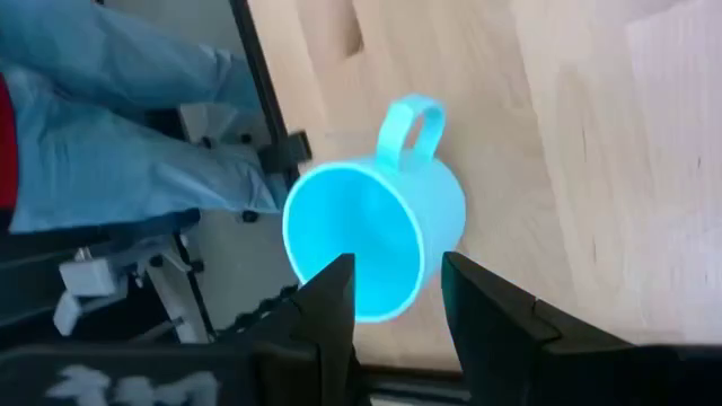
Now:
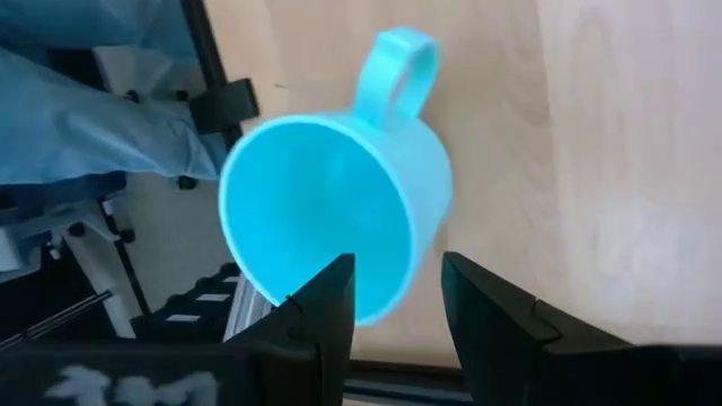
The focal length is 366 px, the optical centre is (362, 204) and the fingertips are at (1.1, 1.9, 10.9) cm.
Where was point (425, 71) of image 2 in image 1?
[434, 125]
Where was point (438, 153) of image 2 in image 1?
[451, 185]
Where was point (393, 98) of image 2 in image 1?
[404, 149]
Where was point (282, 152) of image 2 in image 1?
[328, 189]
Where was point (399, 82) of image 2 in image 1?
[407, 138]
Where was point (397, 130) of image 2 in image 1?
[413, 171]
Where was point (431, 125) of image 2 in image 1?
[446, 162]
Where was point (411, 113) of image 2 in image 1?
[428, 154]
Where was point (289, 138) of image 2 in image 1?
[332, 181]
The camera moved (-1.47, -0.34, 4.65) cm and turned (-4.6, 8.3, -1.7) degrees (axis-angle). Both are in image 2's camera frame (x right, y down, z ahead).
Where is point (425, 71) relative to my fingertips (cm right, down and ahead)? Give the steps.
Same point in image 1: (434, 125)
Lens distortion: small
Corrected for the turn = (434, 125) rotated by (4.6, -8.3, 1.7) degrees = (384, 97)
Shift in x = 384 − 425 = -41 px
Pixels from centre = 384 − 362 = 22 px
Depth = (focal length × move right − pixels from centre × move ahead) / shift = (366 × (-1.47) − 22 × 4.65) / (-41) = (-538.02 − 102.3) / (-41) = -640.32 / (-41) = 15.6 cm
Right of the camera = (x − centre x) × depth / focal length = (425 − 362) × 15.6 / 366 = 2.7 cm
Down from the camera = (y − centre y) × depth / focal length = (71 − 204) × 15.6 / 366 = -5.7 cm
Offset = (right, down, depth) − fingertips = (2.7, -5.7, 15.6) − (1.1, 1.9, 10.9) = (1.6, -7.6, 4.7) cm
Would closing now pinch that exact spot? no
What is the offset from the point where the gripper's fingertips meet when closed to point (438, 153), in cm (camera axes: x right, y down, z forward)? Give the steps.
Same point in image 1: (451, 185)
Lens distortion: small
Corrected for the turn = (451, 185) rotated by (4.6, -8.3, 1.7) degrees = (398, 158)
Shift in x = 398 − 438 = -40 px
Pixels from centre = 398 − 362 = 36 px
Depth = (focal length × move right − pixels from centre × move ahead) / shift = (366 × (-1.47) − 36 × 4.65) / (-40) = (-538.02 − 167.4) / (-40) = -705.42 / (-40) = 17.6 cm
Right of the camera = (x − centre x) × depth / focal length = (438 − 362) × 17.6 / 366 = 3.7 cm
Down from the camera = (y − centre y) × depth / focal length = (153 − 204) × 17.6 / 366 = -2.5 cm
Offset = (right, down, depth) − fingertips = (3.7, -2.5, 17.6) − (1.1, 1.9, 10.9) = (2.6, -4.4, 6.7) cm
Would closing now pinch that exact spot? no
